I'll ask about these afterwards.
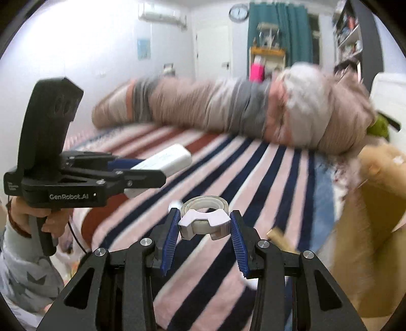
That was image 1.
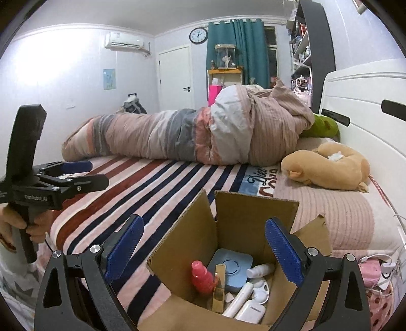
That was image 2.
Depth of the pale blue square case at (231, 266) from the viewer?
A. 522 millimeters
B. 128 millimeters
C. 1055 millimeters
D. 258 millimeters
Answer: D
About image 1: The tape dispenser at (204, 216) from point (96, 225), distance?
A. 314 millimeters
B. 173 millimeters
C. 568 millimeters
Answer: A
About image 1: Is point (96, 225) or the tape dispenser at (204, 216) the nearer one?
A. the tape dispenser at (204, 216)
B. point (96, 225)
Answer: A
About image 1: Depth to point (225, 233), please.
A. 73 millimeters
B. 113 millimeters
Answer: B
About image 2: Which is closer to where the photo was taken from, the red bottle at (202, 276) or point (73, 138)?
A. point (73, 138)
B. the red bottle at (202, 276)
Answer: B
